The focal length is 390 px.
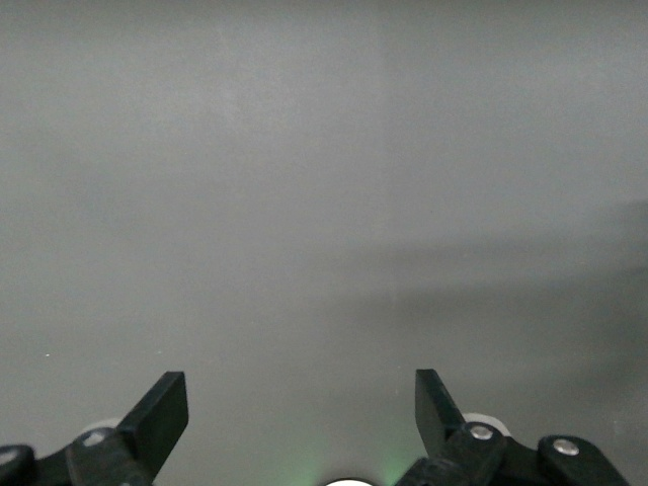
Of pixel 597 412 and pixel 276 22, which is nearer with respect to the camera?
pixel 276 22

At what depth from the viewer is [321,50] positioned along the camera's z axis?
1.719 ft

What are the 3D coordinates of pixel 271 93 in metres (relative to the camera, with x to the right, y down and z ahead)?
(-0.076, -0.211, 0.538)

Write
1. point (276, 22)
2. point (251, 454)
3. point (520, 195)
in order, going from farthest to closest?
point (251, 454)
point (520, 195)
point (276, 22)

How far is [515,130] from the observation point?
53.9cm

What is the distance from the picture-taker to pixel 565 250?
57.5cm

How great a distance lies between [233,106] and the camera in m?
0.544

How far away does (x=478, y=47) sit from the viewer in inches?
20.36

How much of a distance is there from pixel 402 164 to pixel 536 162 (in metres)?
0.188

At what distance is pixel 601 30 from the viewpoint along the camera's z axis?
0.508 metres

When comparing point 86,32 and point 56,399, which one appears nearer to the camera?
point 86,32

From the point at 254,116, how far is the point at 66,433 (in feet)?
2.050

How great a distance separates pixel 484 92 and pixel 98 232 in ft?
1.945

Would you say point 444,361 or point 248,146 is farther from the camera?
point 444,361

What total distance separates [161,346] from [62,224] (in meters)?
0.240

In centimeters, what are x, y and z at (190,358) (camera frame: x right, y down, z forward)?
(-22.0, 18.0, 63.2)

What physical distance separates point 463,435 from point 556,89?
1.860 feet

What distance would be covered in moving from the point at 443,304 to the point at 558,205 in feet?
0.712

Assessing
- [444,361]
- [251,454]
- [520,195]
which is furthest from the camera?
[251,454]

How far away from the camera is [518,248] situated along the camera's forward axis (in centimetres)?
57.6

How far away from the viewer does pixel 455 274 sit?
58.8 centimetres

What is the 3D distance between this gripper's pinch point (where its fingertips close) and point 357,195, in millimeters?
427

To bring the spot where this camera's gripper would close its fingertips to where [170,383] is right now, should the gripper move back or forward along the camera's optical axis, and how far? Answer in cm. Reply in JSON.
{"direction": "back", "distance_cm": 2.5}

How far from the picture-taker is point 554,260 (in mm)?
579

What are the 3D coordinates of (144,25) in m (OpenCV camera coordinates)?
(-0.246, -0.298, 0.523)

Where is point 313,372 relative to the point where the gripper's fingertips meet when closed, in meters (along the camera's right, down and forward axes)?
(-0.012, 0.138, 0.466)

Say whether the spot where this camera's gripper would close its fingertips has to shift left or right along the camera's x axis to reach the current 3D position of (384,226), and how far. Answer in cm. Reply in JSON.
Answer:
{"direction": "right", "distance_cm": 9.4}
